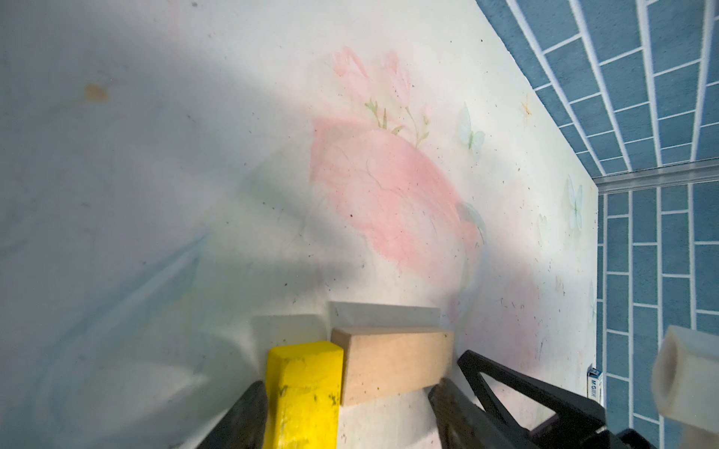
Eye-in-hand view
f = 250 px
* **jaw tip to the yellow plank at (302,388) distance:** 2.0 centimeters.
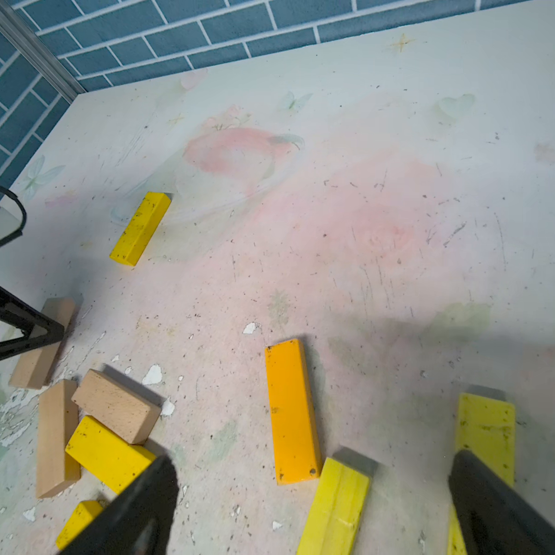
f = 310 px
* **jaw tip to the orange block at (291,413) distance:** 13.1 centimeters.
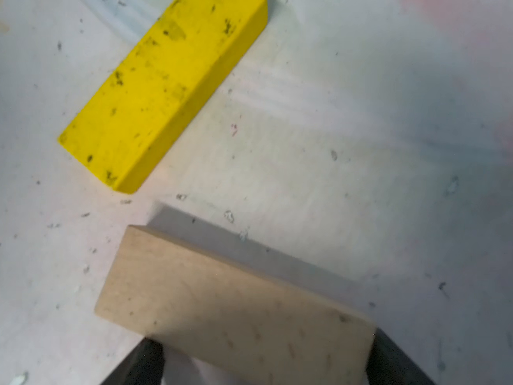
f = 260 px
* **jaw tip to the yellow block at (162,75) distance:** 9.9 centimeters.
